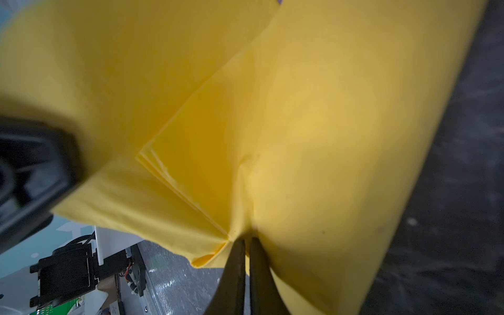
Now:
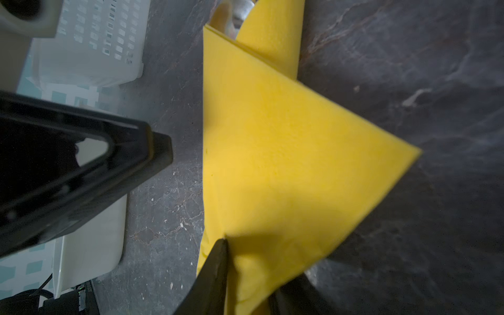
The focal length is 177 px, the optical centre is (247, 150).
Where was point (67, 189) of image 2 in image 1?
moved
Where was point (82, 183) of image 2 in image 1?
moved
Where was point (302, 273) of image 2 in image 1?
moved
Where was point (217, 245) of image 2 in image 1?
on the gripper
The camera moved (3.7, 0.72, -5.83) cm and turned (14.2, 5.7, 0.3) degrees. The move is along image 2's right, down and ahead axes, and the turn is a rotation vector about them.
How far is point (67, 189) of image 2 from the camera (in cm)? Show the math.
In image 1: it moved, so can't triangulate
Depth by eye ~ 6.7 cm
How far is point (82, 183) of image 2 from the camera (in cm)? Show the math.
In image 1: it moved, so can't triangulate
Depth by eye ~ 6.8 cm
